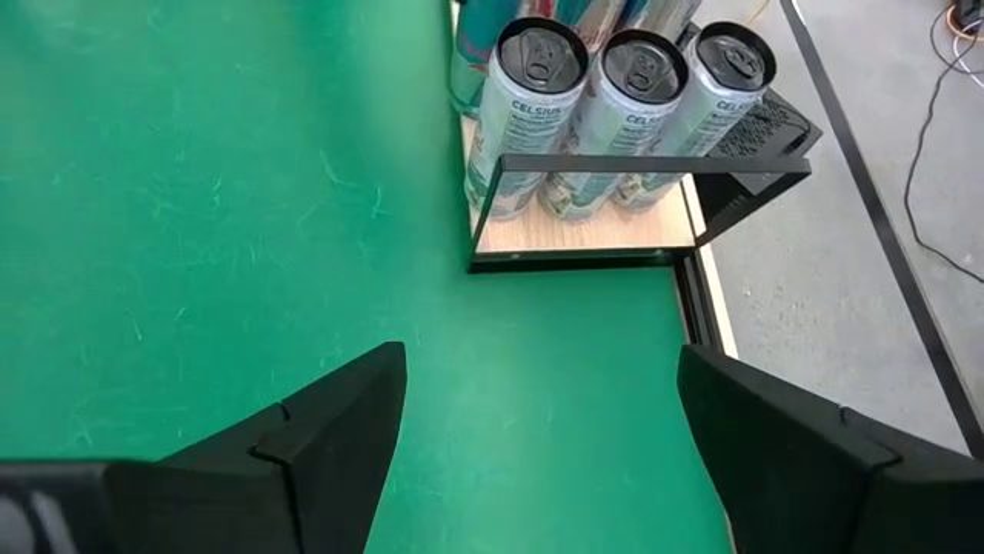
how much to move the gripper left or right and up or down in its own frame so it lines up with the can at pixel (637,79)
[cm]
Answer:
Move the gripper 7.1 cm right and 6.3 cm up.
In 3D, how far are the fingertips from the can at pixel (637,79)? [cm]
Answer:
Looks like 23.7 cm.
